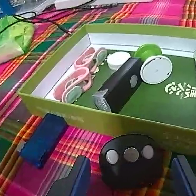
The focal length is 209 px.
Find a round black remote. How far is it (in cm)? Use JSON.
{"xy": [131, 165], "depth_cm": 14.0}
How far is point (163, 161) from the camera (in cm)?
15.0
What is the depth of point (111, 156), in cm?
14.7
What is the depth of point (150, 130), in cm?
15.2
